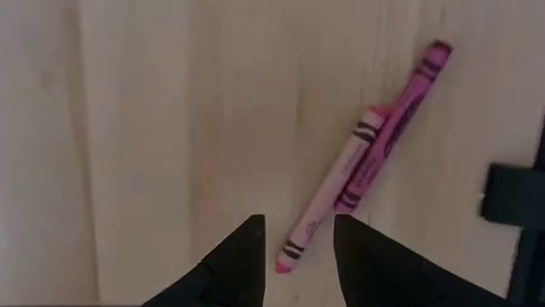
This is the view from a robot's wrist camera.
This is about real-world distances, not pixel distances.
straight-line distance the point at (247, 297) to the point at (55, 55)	14.8 cm
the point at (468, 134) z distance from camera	16.0 cm
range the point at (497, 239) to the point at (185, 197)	15.0 cm
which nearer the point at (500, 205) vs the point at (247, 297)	the point at (247, 297)
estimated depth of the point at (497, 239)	16.9 cm
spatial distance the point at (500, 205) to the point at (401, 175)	4.5 cm
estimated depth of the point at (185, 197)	17.0 cm
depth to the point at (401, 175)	16.5 cm
